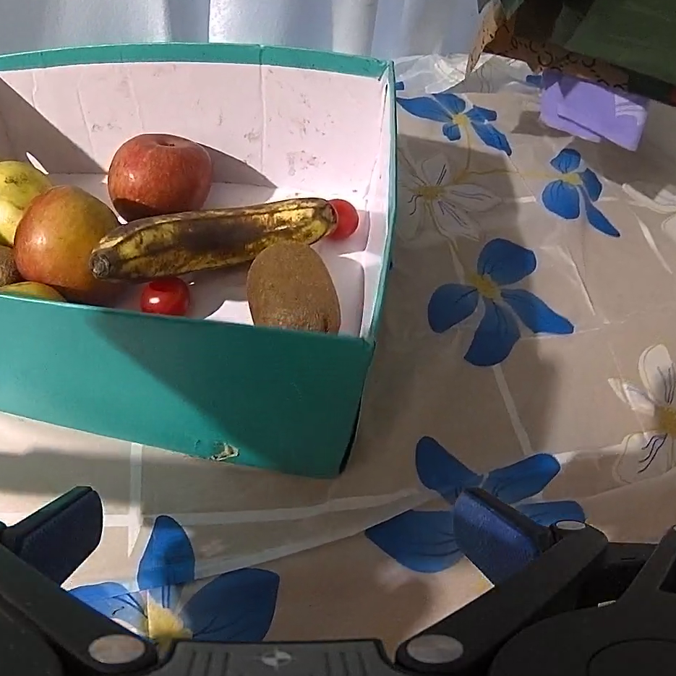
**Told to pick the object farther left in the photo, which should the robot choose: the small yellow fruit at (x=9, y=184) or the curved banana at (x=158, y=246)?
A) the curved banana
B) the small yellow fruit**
B

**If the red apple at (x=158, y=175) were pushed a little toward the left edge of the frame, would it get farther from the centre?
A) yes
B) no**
A

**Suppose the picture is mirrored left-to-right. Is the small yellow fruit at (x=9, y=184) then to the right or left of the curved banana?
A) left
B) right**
B

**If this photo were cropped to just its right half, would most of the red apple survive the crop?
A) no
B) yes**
A

